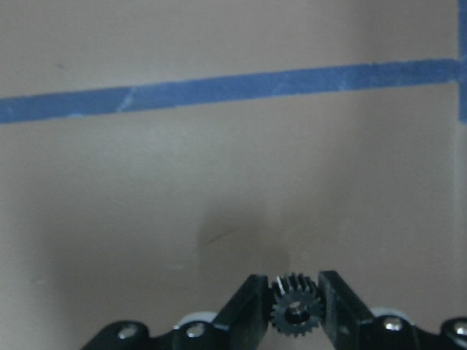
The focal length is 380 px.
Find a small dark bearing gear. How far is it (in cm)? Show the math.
Position in the image: (298, 308)
Endpoints: (273, 305), (322, 305)
Size in pixels = 322 - 273 = 49 px
Actual size ≈ 1.8 cm
Depth = focal length × actual size / size in pixels = 380 × 1.8 / 49 = 14.0 cm
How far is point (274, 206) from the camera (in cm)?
16.2
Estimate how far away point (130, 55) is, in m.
0.15
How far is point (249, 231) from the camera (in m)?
0.16
